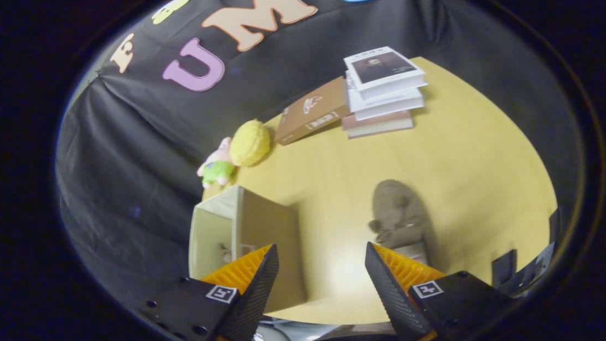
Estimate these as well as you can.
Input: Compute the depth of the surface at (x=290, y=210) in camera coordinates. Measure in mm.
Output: 400
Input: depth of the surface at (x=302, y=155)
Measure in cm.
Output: 51.4
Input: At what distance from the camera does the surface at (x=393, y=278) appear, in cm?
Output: 7.3
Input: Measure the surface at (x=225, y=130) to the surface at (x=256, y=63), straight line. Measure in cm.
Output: 47.4
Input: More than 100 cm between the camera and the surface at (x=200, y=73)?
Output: no
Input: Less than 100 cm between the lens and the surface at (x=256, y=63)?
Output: yes
